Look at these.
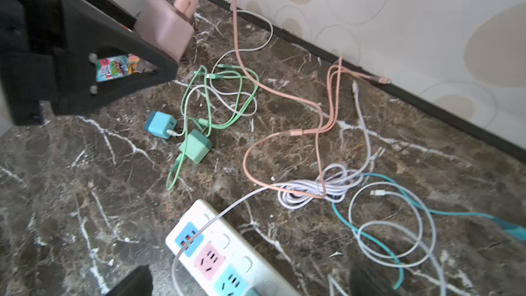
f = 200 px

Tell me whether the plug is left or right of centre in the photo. left
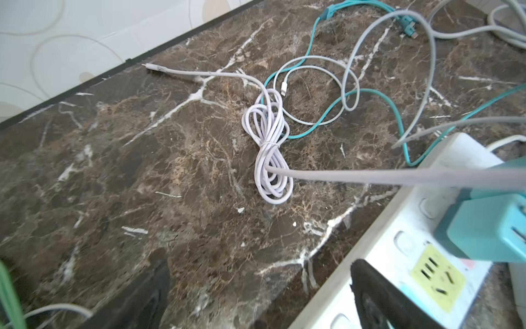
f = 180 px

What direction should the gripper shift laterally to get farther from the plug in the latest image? left
